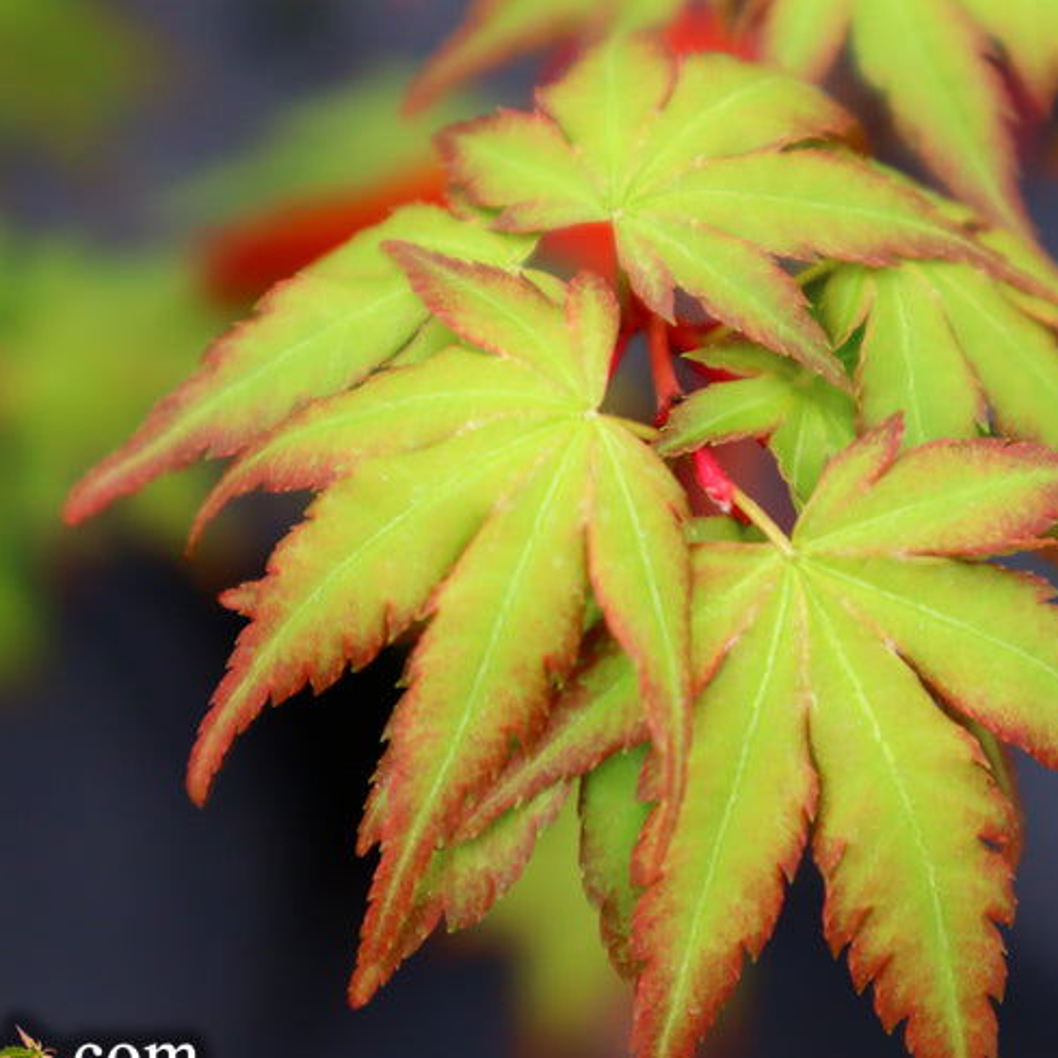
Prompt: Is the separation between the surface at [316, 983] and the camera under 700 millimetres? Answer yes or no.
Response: Yes

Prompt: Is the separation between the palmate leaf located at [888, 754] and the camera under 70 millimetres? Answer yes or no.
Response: No

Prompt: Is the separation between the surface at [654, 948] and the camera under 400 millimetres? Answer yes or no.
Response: Yes

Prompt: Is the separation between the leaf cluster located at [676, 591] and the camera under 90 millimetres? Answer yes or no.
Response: No

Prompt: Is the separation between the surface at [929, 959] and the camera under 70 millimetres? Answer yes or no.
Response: No

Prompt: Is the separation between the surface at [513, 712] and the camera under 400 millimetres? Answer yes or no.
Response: Yes

